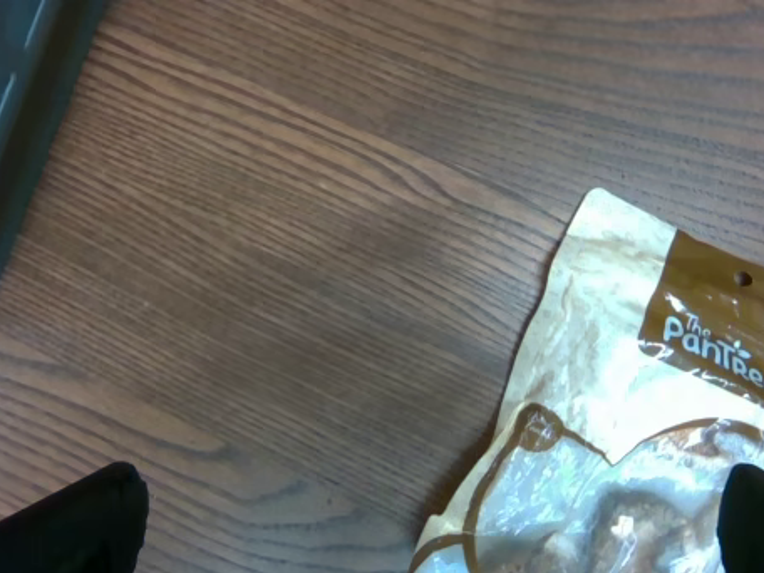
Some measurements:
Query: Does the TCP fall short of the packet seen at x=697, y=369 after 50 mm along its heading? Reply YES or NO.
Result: YES
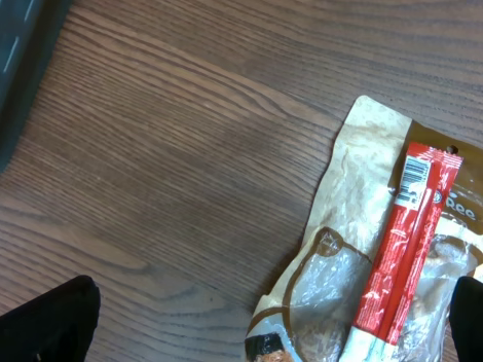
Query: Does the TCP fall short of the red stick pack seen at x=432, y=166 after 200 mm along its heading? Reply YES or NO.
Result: NO
